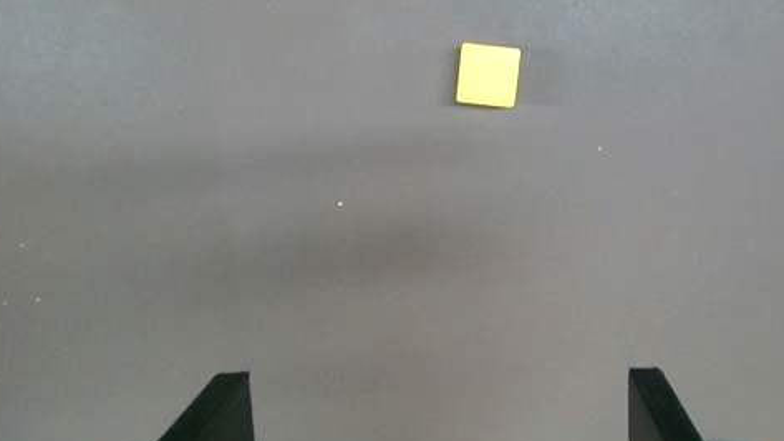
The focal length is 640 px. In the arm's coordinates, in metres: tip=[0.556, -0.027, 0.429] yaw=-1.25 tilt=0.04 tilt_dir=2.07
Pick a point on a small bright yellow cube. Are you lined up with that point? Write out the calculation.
Small bright yellow cube: at (488, 78)
Spot straight below the gripper: (485, 155)
Error right in the image ≈ 0.005 m
Error up in the image ≈ 0.071 m
Image right, in the arm's axes = (cos(yaw), sin(yaw)) = (cos(-1.25), sin(-1.25)) = (0.315, -0.949)
Image up, in the arm's axes = (-sin(yaw), cos(yaw)) = (0.949, 0.315)
Move = error right × image right + error up × image up = 0.005 × (0.315, -0.949) + 0.071 × (0.949, 0.315) = (0.069, 0.018) m
Target = tip + move = (0.556, -0.027) + (0.069, 0.018) = (0.625, -0.009) m
Distance to move = √(0.069² + 0.018²) = 0.071 m
Lined up (within 0.02 m)? 0.071 ≥ 0.02, so no
